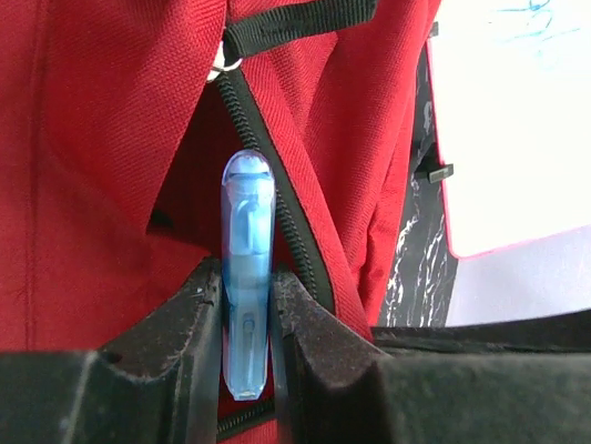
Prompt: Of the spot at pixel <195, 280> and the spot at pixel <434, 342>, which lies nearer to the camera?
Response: It's the spot at pixel <195, 280>.

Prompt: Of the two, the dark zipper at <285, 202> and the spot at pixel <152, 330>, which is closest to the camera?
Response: Should be the spot at pixel <152, 330>.

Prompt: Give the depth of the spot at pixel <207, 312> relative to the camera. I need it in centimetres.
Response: Its depth is about 9.9cm.

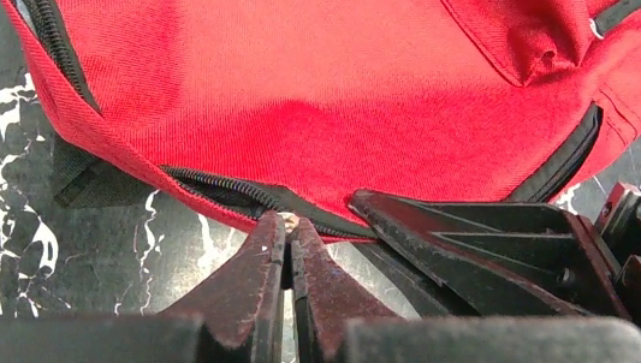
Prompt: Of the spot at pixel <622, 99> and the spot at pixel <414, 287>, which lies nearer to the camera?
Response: It's the spot at pixel <414, 287>.

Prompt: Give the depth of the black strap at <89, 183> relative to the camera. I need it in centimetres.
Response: Its depth is about 27.8cm.

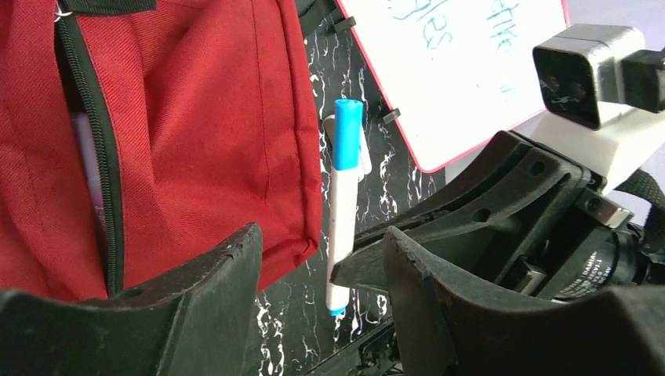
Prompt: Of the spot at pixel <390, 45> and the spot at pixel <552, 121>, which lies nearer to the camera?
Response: It's the spot at pixel <552, 121>.

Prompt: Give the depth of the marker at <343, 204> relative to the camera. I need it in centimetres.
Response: Its depth is about 16.2cm.

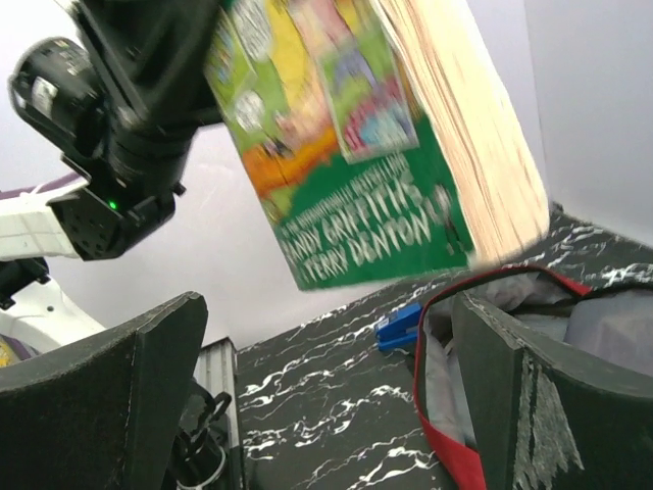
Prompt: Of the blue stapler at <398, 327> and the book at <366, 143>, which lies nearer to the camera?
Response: It's the book.

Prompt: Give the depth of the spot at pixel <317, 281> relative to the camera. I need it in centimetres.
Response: Its depth is about 21.4cm.

